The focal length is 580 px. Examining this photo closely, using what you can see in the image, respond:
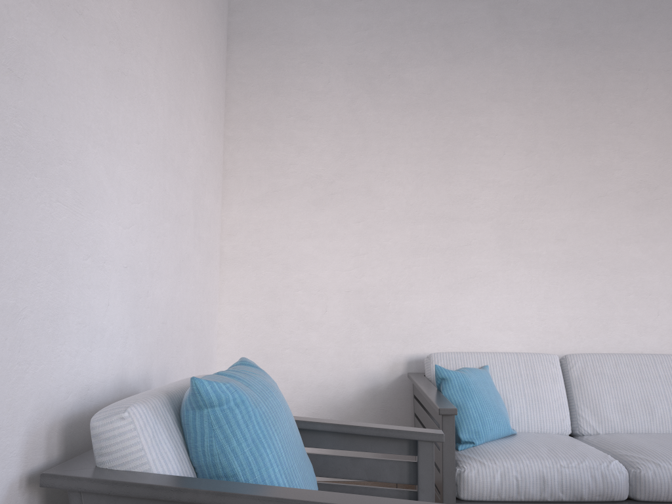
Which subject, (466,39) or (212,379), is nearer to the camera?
(212,379)

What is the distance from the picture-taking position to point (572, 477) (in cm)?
220

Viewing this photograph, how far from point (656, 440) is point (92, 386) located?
232 centimetres

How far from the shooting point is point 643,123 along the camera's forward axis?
321cm

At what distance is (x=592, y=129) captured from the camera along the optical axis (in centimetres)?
320

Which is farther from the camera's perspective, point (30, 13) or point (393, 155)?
point (393, 155)

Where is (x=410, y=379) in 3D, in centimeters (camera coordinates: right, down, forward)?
(37, 63, 289)

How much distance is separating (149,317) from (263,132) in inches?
62.2

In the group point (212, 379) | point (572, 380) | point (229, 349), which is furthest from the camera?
point (229, 349)

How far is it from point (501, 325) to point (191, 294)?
162cm

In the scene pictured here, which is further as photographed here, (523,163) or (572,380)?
(523,163)

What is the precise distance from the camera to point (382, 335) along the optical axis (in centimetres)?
305

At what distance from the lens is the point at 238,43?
320 centimetres

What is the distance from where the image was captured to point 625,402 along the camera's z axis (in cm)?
275

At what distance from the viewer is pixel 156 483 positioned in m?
1.04

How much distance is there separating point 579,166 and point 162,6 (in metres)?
2.30

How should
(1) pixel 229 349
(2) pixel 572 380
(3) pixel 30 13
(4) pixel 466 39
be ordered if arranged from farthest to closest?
1. (4) pixel 466 39
2. (1) pixel 229 349
3. (2) pixel 572 380
4. (3) pixel 30 13

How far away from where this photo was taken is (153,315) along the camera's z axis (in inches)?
74.4

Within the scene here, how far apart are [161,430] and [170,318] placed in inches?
37.3

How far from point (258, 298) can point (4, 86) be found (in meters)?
2.13

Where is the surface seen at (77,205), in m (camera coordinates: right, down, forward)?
(-0.58, -0.10, 1.29)

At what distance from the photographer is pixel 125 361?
163 cm

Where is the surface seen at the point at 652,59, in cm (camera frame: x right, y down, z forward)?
(177, -108, 325)
